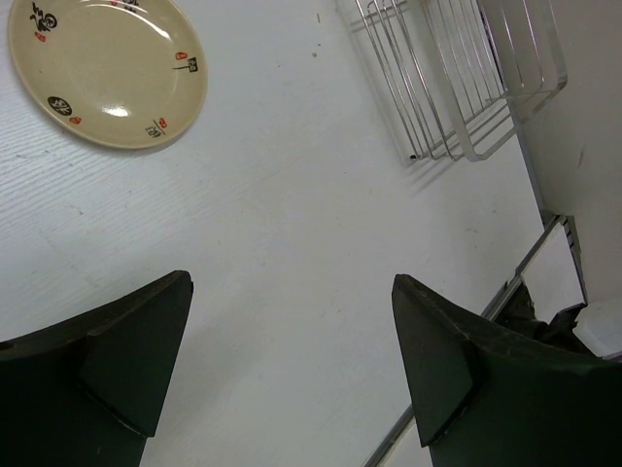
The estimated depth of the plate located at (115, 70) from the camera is 13.0 inches.
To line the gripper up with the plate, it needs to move 6.3 inches to the left.
